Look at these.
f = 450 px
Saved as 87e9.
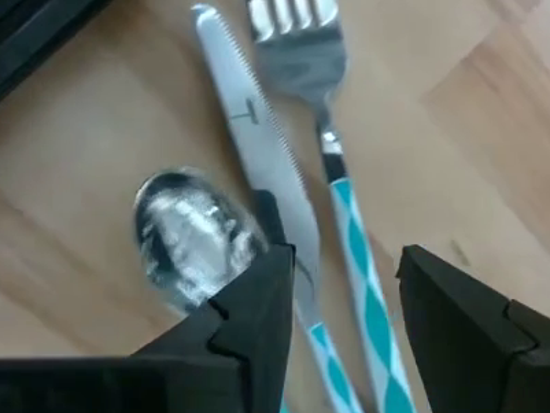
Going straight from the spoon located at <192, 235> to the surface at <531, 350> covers 10 centimeters.
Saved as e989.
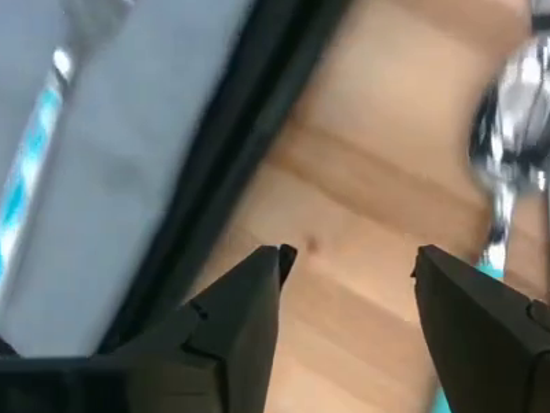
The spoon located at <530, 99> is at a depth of 16 centimeters.
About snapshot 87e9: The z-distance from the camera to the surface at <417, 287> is 9 centimeters.
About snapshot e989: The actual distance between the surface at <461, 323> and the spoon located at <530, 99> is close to 12 centimeters.
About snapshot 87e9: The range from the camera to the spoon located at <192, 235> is 14 centimeters.
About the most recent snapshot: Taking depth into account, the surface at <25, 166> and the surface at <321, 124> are 13 centimeters apart.
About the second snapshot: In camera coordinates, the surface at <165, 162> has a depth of 20 centimeters.
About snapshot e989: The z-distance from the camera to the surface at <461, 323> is 8 centimeters.
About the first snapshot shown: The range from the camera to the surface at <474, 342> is 7 centimeters.
